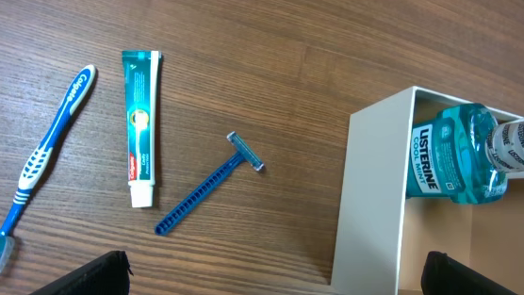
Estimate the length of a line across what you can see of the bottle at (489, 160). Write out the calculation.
Physical size: about 6.1 cm
Opposite edges: (486, 201), (494, 117)
Size in the image = sqrt((494 - 486)^2 + (201 - 117)^2) = 84 px
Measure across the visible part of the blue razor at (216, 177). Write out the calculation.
Physical size: about 11.0 cm
Opposite edges: (156, 230), (249, 148)
Size in the image = sqrt((249 - 156)^2 + (230 - 148)^2) = 124 px
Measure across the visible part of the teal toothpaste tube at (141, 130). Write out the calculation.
Physical size: about 14.1 cm
Opposite edges: (141, 51), (141, 206)
Size in the image = 206 - 51 = 155 px
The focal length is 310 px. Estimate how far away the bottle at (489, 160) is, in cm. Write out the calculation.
Distance from the camera = focal length * physical size / size in the image = 310 * 6.1 / 84 = 22.5 cm
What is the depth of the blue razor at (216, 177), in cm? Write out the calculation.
Distance from the camera = focal length * physical size / size in the image = 310 * 11.0 / 124 = 27.5 cm
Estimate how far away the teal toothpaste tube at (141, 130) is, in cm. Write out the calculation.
Distance from the camera = focal length * physical size / size in the image = 310 * 14.1 / 155 = 28.2 cm
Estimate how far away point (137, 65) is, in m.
0.275
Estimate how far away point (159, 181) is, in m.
0.278
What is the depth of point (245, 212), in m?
0.297
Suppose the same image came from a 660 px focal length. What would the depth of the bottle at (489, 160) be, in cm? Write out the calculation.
Distance from the camera = focal length * physical size / size in the image = 660 * 6.1 / 84 = 47.9 cm
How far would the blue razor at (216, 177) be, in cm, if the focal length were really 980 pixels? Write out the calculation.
Distance from the camera = focal length * physical size / size in the image = 980 * 11.0 / 124 = 86.9 cm
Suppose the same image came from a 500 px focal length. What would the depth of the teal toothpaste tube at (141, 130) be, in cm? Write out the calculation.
Distance from the camera = focal length * physical size / size in the image = 500 * 14.1 / 155 = 45.5 cm
